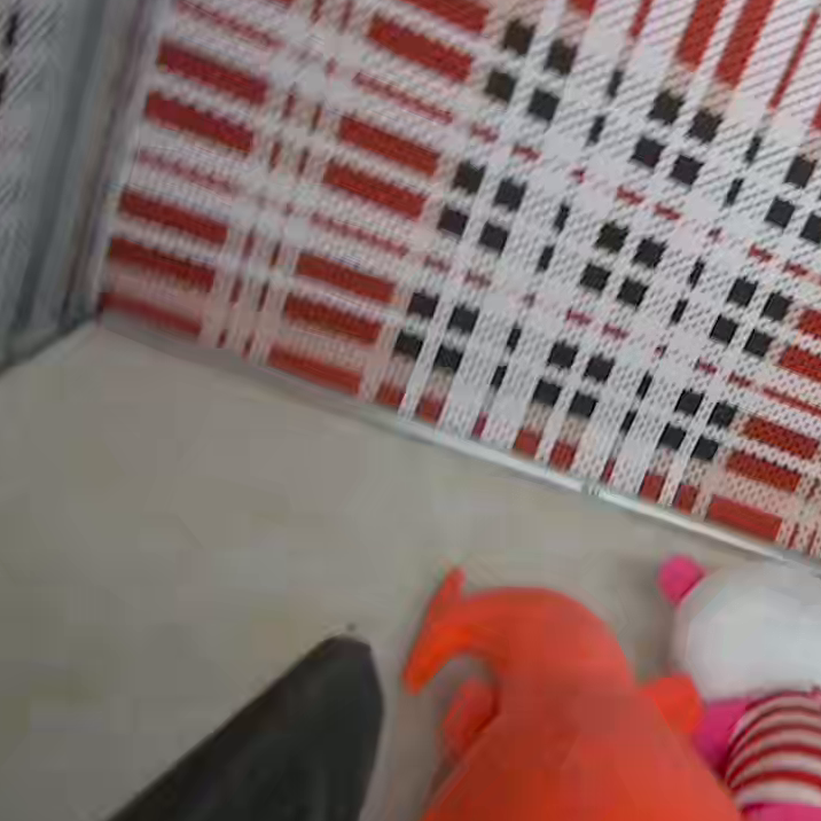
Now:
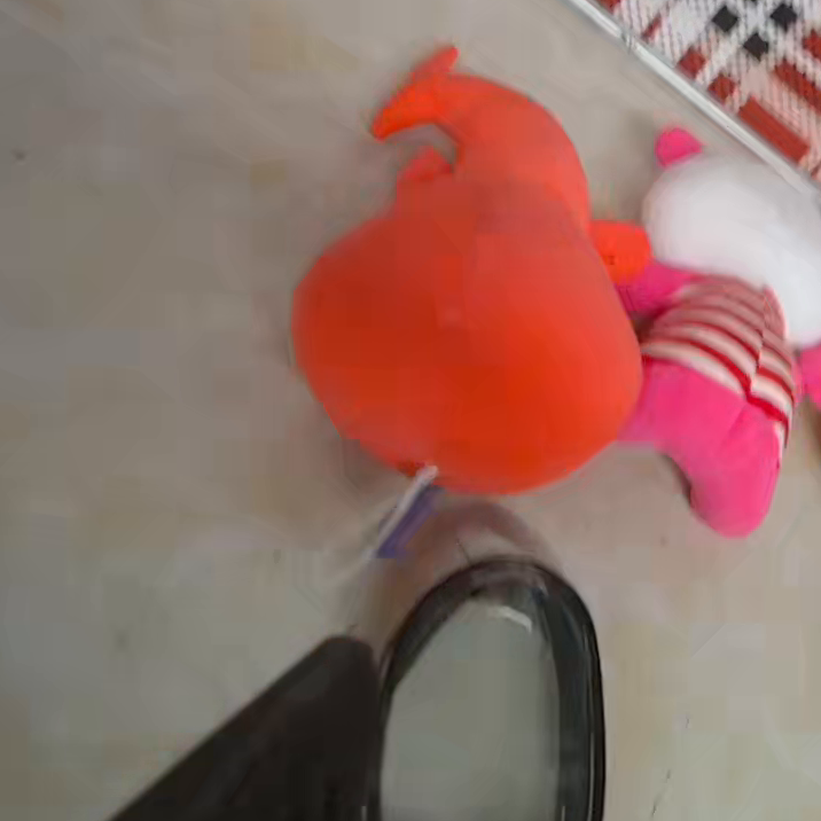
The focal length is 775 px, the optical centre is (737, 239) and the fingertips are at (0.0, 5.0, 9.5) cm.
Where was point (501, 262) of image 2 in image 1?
[597, 772]
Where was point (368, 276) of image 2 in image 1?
out of view
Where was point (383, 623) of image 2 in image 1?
out of view
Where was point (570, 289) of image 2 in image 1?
[662, 771]
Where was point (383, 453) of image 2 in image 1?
out of view
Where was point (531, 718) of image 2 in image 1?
out of view
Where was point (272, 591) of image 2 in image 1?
out of view
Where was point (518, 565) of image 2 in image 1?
out of view
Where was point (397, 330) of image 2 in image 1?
out of view
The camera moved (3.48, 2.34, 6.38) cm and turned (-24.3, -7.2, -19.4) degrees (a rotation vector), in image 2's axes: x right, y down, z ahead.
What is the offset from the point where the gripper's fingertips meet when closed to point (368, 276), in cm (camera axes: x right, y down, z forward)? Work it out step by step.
Match in image 1: out of view, so can't triangulate
Estimated depth: about 26.0 cm
Right of the camera = (x - centre x) * depth / focal length = (368 - 737) * 26.0 / 775 = -12.4 cm
Down from the camera = (y - centre y) * depth / focal length = (276 - 239) * 26.0 / 775 = 1.2 cm
Offset = (right, down, depth) - fingertips = (-12.4, 1.2, 26.0) - (0.0, 5.0, 9.5) = (-12.4, -3.8, 16.5) cm
Between the fingers? no
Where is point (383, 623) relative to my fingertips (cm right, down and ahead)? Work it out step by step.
Match in image 1: out of view, so can't triangulate
Estimated depth: about 27.5 cm
Right of the camera: about -12.6 cm
Down from the camera: about 12.8 cm
Offset = (right, down, depth) - fingertips = (-12.6, 12.8, 27.5) - (0.0, 5.0, 9.5) = (-12.6, 7.8, 18.0) cm
Between the fingers? no
